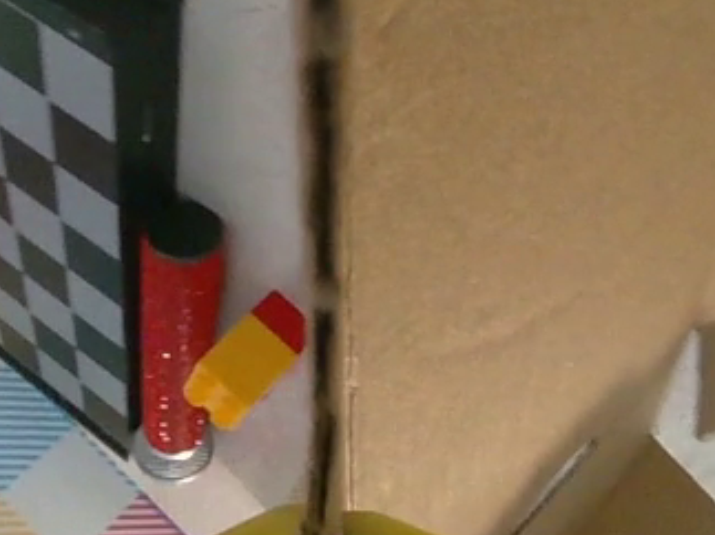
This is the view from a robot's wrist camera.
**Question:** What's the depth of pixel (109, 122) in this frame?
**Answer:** 13.9 in

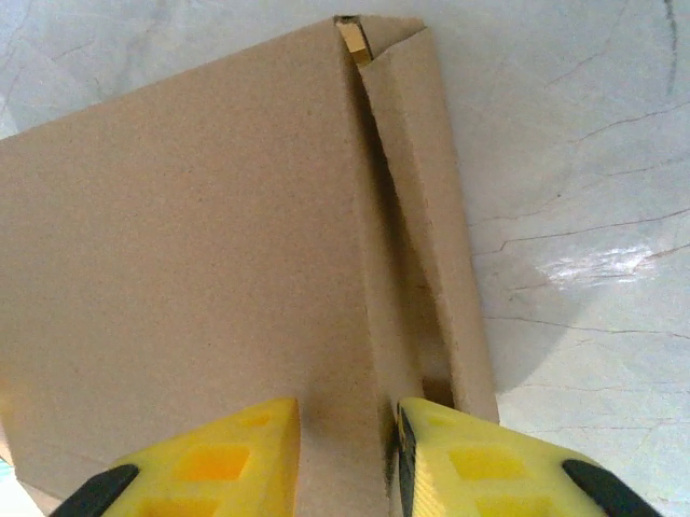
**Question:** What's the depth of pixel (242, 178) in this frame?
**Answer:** 3.8 in

